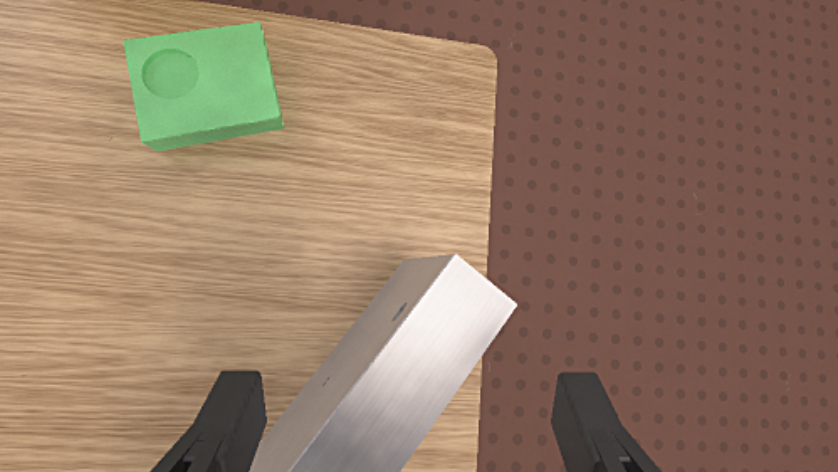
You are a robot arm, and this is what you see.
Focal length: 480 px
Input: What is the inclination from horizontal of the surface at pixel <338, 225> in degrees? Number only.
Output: 0
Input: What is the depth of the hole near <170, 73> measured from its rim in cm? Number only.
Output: 0.5
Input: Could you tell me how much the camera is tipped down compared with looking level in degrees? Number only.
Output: 80
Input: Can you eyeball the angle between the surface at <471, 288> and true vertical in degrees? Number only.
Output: 90
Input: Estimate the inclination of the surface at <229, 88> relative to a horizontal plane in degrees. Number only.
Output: 0
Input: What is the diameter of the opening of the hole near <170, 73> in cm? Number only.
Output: 2.6
